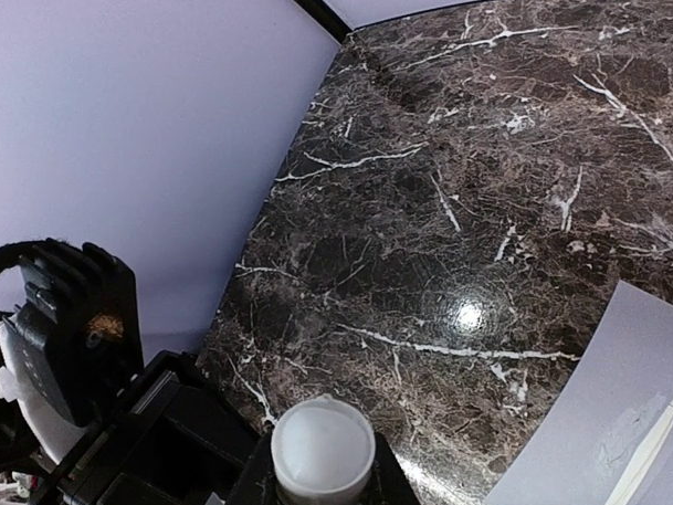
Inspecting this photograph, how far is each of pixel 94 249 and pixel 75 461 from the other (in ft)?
0.285

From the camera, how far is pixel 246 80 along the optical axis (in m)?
0.608

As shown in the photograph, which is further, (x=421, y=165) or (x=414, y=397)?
(x=421, y=165)

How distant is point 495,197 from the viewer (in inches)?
14.30

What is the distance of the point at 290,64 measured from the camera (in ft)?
2.161

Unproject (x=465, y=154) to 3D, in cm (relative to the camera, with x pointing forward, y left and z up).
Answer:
(40.5, -14.7, 11.1)

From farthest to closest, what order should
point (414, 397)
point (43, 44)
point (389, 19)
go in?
point (389, 19) → point (43, 44) → point (414, 397)

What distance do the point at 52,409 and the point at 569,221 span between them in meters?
0.383

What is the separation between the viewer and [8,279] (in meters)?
0.411

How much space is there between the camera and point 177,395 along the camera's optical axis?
0.136 meters

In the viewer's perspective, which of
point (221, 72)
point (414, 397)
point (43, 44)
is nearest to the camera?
point (414, 397)

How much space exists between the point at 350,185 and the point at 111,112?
0.375m

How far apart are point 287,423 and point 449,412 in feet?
0.956

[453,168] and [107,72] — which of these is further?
[107,72]

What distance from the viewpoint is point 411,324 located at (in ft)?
1.236

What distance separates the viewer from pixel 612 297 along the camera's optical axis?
9.99 inches

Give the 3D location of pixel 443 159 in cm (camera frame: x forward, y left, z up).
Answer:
(42.3, -12.5, 10.8)

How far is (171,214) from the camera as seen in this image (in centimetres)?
56.9

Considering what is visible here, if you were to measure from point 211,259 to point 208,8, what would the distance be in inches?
17.40

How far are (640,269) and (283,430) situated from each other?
12.57 inches

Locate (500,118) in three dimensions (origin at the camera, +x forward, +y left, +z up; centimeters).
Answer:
(39.0, -18.8, 15.3)

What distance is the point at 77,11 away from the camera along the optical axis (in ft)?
1.282

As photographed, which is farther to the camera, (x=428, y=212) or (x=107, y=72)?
(x=107, y=72)
